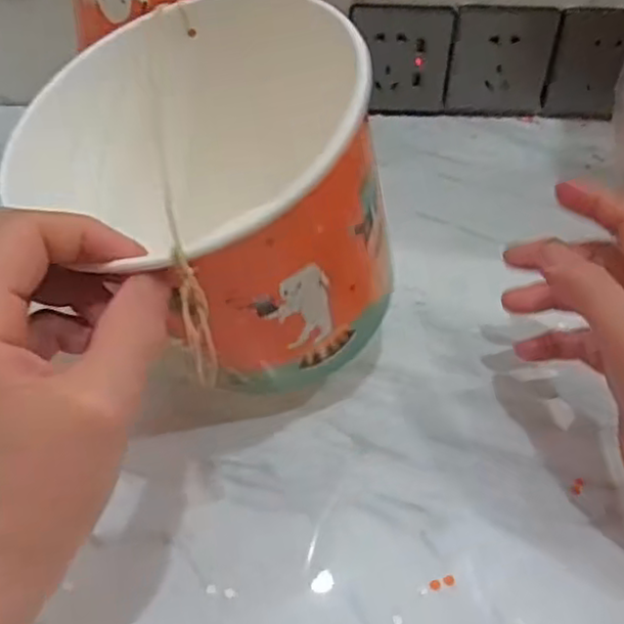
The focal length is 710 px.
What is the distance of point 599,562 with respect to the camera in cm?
32.9

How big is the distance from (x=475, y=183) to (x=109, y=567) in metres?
0.377

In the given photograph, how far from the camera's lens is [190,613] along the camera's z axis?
313 millimetres

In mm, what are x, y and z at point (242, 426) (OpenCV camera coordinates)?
(-37, 61, 386)

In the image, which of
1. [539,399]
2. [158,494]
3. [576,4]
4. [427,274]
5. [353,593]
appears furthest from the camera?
[576,4]

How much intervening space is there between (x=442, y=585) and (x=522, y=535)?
1.89 inches

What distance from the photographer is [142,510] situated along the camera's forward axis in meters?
0.349

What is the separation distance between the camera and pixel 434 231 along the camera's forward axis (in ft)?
1.637

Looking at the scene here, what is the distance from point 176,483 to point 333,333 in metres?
0.110

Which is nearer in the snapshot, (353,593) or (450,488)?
(353,593)

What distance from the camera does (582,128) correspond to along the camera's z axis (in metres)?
0.614

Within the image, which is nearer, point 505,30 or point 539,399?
point 539,399

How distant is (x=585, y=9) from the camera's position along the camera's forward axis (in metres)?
0.558

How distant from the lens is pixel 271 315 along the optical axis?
307mm

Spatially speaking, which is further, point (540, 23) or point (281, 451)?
point (540, 23)

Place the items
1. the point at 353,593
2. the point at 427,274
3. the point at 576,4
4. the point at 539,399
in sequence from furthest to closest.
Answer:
the point at 576,4, the point at 427,274, the point at 539,399, the point at 353,593

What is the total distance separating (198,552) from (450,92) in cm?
44.1

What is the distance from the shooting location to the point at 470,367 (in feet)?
1.363

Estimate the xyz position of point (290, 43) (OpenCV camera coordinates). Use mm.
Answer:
(-11, -141, 374)

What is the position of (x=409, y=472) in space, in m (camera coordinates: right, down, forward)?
(0.050, 0.083, 0.365)

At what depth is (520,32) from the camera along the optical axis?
57.5 centimetres

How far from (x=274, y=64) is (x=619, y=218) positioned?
19.3cm

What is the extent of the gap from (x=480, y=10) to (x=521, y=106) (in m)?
0.093
